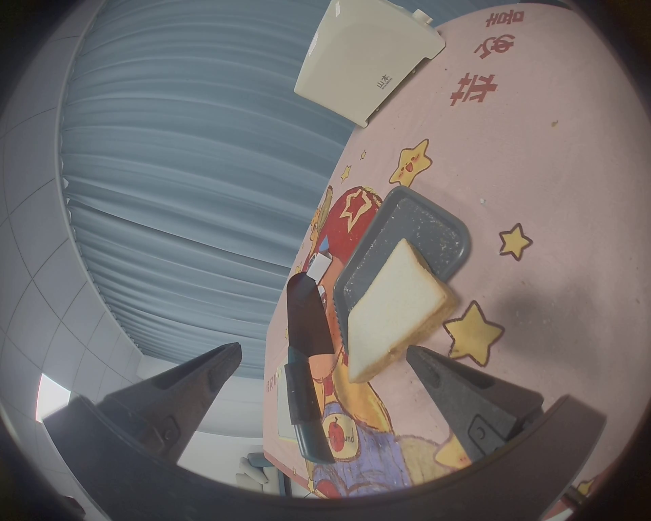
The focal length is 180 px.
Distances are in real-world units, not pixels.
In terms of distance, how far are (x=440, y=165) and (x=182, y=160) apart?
3.647 ft

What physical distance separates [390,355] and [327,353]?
12.8cm

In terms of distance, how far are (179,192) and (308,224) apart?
80.1cm

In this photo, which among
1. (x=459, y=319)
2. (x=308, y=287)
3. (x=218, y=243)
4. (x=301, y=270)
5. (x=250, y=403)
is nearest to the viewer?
(x=459, y=319)

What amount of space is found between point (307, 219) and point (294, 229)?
10.2 centimetres

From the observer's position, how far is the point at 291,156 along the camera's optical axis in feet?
2.60

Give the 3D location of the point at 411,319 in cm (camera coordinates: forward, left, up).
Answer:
(9.0, -4.8, -3.3)

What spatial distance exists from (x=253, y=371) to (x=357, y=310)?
133.32 inches

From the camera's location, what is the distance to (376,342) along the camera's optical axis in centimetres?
11.2

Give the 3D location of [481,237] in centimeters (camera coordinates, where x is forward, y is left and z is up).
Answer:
(8.6, -9.7, 1.4)

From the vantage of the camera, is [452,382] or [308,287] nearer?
[452,382]

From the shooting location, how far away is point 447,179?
117 mm

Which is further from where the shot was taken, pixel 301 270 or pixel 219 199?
pixel 219 199

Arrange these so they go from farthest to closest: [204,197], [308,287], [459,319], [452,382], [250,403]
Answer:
[250,403] → [204,197] → [308,287] → [459,319] → [452,382]

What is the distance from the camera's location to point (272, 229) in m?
1.04

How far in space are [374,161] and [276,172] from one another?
0.74 m

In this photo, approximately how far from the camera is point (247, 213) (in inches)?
37.82

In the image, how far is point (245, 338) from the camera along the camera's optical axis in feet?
6.01

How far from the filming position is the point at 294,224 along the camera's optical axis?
3.454 feet

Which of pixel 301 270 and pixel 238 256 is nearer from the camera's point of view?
pixel 301 270

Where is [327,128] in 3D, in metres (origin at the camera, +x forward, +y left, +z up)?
(0.730, -0.009, 0.638)

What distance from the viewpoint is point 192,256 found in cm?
104.3

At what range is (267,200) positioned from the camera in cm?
92.2
